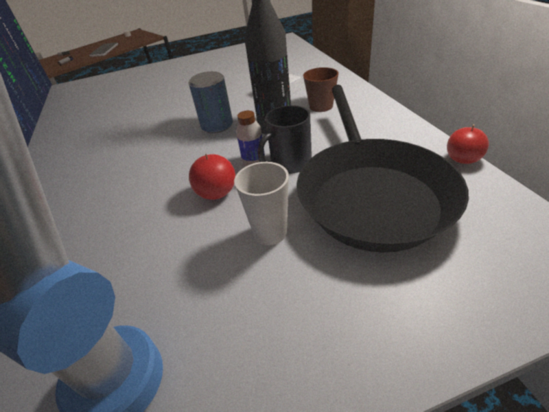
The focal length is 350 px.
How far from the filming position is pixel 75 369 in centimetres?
29.0

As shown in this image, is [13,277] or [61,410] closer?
[13,277]

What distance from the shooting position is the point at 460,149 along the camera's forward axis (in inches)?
21.97

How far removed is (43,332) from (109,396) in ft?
0.443

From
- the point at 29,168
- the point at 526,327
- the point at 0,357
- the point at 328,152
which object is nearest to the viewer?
the point at 29,168

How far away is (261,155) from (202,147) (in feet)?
0.640

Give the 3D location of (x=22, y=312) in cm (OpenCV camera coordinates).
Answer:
(-16.4, 6.9, 22.4)

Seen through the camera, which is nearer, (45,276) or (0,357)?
(45,276)

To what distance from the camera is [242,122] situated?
59.2 cm

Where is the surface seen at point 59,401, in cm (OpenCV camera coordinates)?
(-20.7, 18.7, 33.1)

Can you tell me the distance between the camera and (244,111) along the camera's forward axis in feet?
1.984

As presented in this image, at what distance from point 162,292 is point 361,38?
1982mm

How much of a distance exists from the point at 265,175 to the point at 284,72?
0.885ft

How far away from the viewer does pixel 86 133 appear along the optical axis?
81.8 centimetres

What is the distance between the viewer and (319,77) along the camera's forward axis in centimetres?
78.3

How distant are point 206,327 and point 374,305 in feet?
0.659

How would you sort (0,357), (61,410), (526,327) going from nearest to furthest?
(61,410) < (526,327) < (0,357)

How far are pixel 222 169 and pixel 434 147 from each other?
15.34 inches

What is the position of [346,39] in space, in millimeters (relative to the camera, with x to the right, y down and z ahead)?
(413, -949, 1967)

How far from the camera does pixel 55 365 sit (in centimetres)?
25.0

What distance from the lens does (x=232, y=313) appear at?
1.383ft

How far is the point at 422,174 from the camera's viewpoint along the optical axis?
1.833ft
